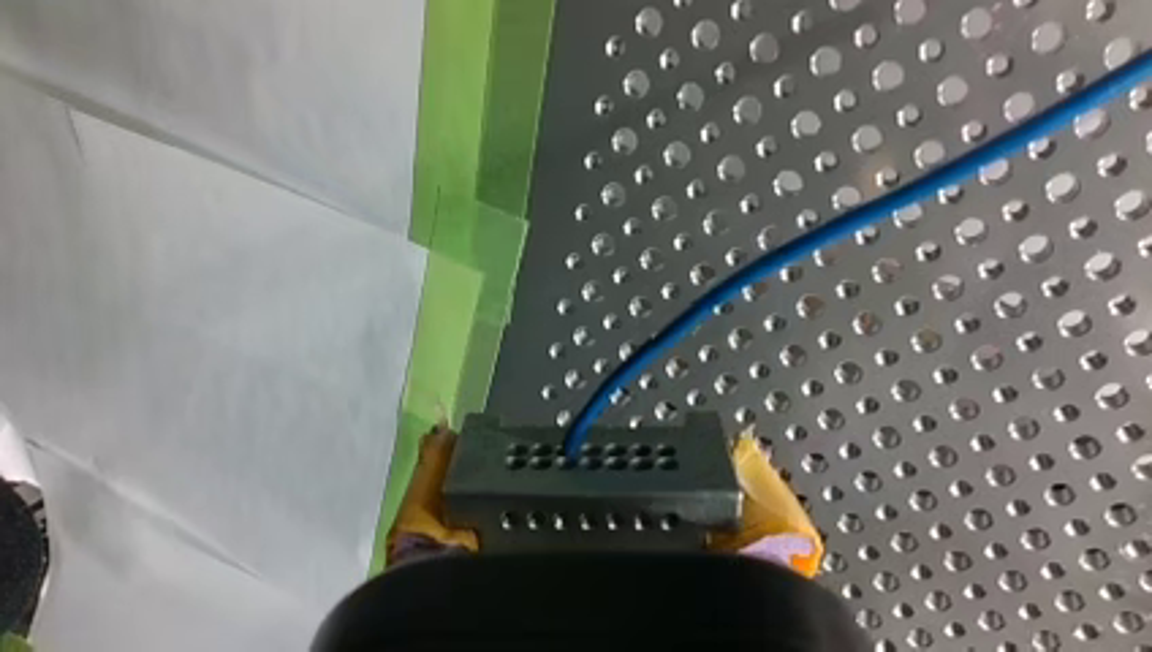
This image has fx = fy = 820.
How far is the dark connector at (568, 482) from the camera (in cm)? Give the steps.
Actual span ≈ 4.2 cm
Edges: (444, 482), (737, 482)
Span in pixels = 737 - 444 = 293 px
Distance from the camera = focal length · actual span / span in pixels = 820 · 4.2 / 293 = 11.8 cm
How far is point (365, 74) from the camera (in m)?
0.323
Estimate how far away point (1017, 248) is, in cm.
26.3
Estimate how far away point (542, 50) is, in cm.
29.4
